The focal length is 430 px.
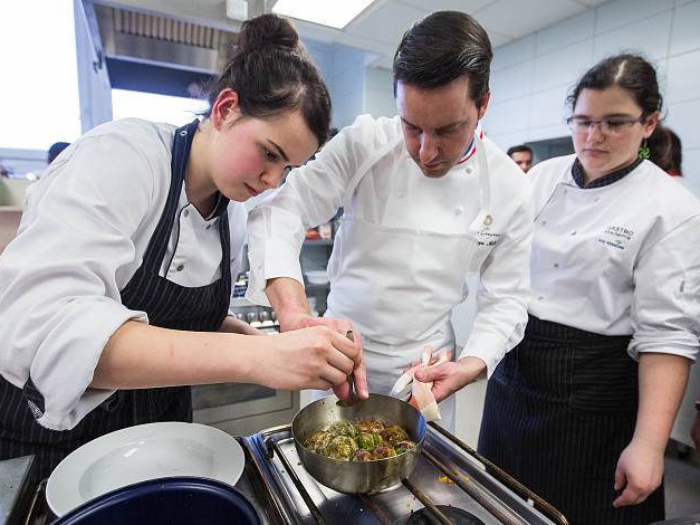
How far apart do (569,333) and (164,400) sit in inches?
45.5

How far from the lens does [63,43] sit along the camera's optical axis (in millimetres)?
3017

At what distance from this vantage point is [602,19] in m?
3.15

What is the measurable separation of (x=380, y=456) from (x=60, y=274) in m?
0.55

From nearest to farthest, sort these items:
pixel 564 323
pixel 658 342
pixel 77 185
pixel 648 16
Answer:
pixel 77 185 → pixel 658 342 → pixel 564 323 → pixel 648 16

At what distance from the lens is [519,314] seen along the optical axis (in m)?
1.19

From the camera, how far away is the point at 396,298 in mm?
1226

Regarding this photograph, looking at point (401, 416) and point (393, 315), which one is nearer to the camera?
point (401, 416)

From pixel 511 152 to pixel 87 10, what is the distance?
10.4ft

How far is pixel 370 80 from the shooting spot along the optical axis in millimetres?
4679

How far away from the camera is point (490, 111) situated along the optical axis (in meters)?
4.20

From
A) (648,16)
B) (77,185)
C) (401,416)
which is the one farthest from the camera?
(648,16)

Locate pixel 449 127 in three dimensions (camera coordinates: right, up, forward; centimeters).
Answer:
(22, 30, 95)

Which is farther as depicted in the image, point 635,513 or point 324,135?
point 635,513

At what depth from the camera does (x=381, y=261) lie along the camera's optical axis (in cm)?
124

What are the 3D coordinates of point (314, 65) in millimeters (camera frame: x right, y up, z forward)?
(-76, 426, 933)

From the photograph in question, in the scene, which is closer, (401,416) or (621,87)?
(401,416)

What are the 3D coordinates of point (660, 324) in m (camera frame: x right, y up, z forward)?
(0.82, -0.16, 1.11)

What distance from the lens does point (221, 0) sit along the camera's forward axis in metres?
1.48

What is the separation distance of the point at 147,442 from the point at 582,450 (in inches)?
46.8

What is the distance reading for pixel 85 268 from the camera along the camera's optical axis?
62cm

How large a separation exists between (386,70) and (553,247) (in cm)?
392

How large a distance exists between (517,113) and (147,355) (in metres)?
4.08
